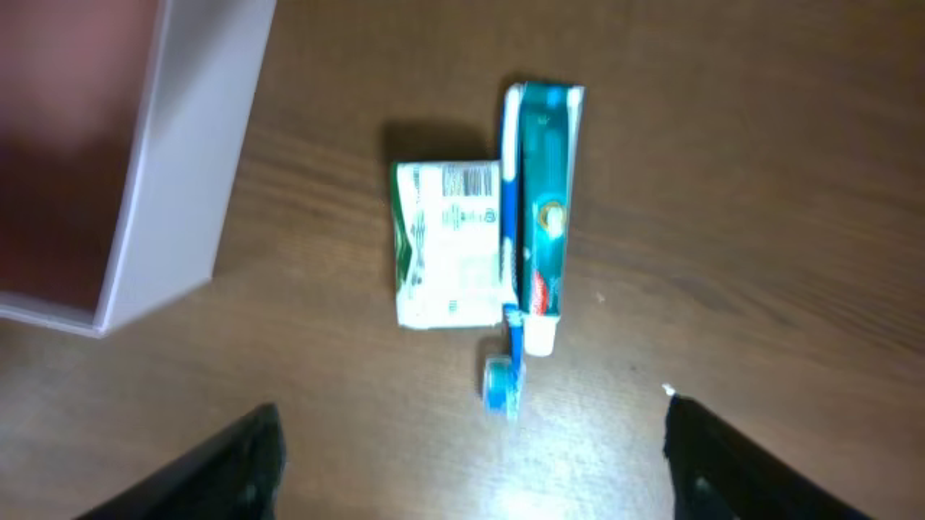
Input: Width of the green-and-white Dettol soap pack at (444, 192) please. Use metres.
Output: Maybe 0.053 m.
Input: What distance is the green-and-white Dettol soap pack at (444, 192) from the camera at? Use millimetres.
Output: 233 mm from the camera.
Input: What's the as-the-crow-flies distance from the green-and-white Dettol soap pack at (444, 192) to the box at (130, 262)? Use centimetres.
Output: It's about 13.4 cm.
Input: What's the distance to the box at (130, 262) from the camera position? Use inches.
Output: It's roughly 6.9 in from the lens.
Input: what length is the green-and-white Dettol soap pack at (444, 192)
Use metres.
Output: Roughly 0.085 m at its longest.
